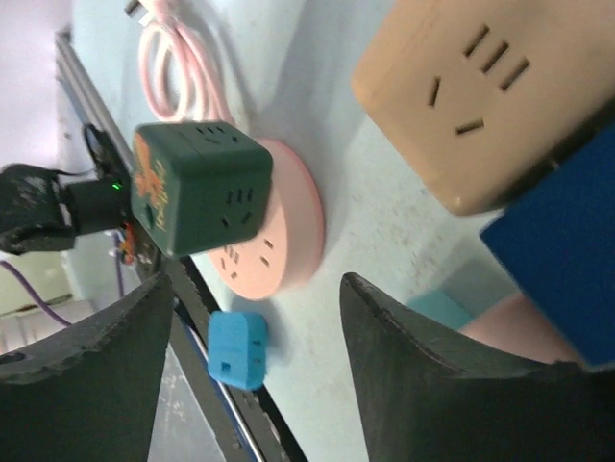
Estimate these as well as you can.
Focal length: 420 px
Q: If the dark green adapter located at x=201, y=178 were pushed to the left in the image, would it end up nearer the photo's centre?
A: No.
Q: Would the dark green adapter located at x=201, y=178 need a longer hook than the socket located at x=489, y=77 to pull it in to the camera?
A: Yes.
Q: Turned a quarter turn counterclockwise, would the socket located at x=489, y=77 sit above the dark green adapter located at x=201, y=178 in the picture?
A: Yes.
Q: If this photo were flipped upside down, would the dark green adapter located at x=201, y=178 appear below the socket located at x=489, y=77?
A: No.
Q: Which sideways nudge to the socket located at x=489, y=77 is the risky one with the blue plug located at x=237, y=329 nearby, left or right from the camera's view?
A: Left.
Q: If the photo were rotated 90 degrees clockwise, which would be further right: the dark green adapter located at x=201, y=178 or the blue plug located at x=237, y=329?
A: The dark green adapter.
